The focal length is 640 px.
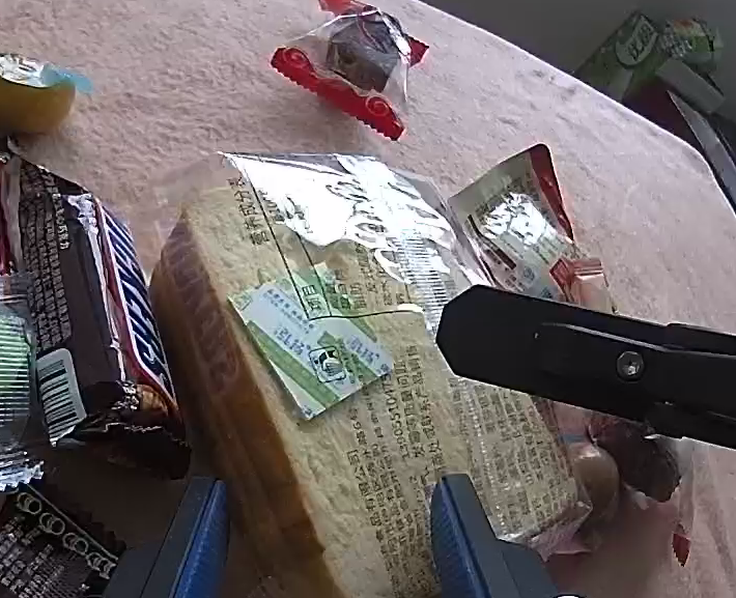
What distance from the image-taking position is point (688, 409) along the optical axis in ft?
0.31

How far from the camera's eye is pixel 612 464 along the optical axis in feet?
0.62

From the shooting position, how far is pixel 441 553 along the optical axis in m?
0.10

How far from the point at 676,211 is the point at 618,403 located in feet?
1.16

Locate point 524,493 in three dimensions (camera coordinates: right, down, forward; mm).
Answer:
(37, 45, 141)

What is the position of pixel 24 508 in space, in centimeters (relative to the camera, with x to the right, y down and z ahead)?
(-6.7, 4.1, 10.6)

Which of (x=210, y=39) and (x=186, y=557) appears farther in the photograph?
(x=210, y=39)

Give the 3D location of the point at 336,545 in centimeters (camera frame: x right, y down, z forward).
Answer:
(-0.5, 4.4, 10.9)

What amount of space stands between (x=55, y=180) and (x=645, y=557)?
0.22m

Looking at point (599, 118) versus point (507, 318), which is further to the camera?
point (599, 118)

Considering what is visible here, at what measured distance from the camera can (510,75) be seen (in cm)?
36.6

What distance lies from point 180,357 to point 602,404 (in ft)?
0.28

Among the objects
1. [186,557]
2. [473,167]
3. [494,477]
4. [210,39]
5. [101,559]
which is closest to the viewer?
[186,557]

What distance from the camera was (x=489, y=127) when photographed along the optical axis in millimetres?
308

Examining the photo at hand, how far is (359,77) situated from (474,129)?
0.273 ft

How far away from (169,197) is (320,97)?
9.2 centimetres

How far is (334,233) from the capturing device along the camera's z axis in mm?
144

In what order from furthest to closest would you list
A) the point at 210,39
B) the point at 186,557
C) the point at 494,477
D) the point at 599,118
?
the point at 599,118
the point at 210,39
the point at 494,477
the point at 186,557

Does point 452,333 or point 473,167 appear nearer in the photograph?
point 452,333

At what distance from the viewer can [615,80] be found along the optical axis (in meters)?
0.93

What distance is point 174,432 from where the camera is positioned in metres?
0.12

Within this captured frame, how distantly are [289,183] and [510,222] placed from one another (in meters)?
0.12

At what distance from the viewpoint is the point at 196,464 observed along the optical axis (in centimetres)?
13.0
